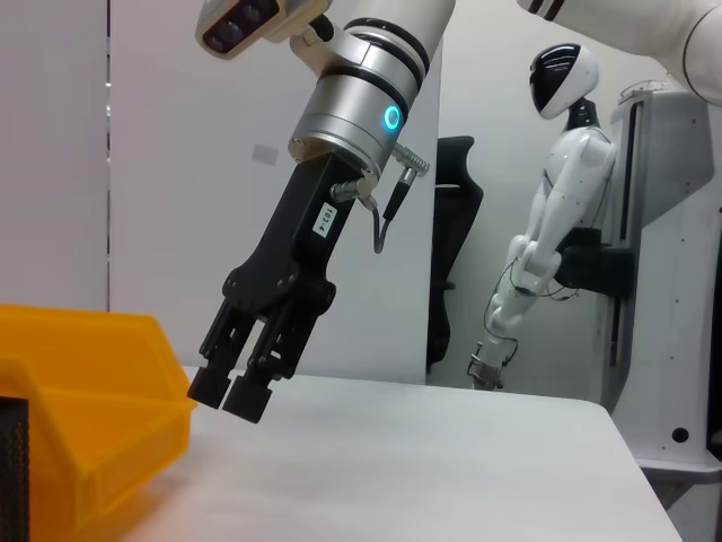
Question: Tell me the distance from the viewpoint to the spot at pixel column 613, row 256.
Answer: The depth of the spot at pixel column 613, row 256 is 69 in.

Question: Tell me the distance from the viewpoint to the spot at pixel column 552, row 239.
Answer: The depth of the spot at pixel column 552, row 239 is 69 in.

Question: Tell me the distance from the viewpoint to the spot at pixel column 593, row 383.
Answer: The depth of the spot at pixel column 593, row 383 is 75 in.

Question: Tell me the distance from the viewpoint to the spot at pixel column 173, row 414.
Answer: The depth of the spot at pixel column 173, row 414 is 18 in.

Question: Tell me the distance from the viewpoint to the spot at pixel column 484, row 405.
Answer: The depth of the spot at pixel column 484, row 405 is 28 in.

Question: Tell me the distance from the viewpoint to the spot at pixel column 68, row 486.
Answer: The depth of the spot at pixel column 68, row 486 is 14 in.

